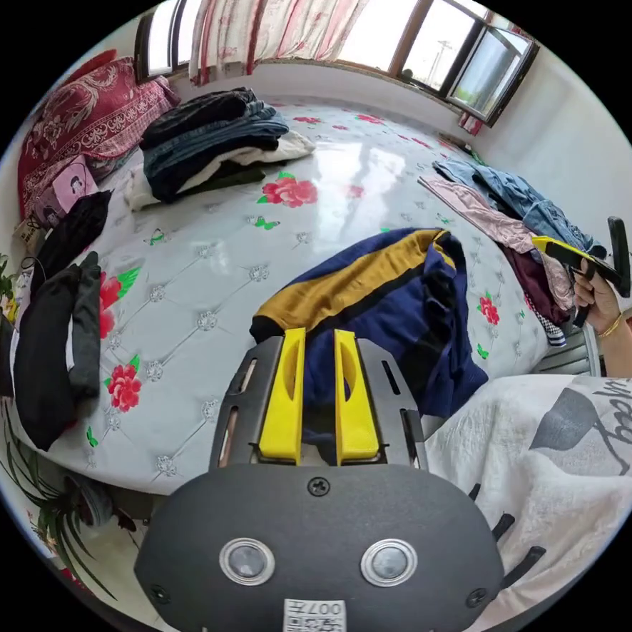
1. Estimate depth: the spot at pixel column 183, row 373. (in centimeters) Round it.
That's 28 centimeters.
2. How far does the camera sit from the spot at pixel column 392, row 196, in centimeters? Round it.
About 57 centimeters from the camera.
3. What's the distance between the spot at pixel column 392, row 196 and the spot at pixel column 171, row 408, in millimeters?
roughly 791 millimeters
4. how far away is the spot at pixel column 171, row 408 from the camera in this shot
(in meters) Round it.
Roughly 0.25 meters.
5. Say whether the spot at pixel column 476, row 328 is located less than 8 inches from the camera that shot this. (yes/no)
no
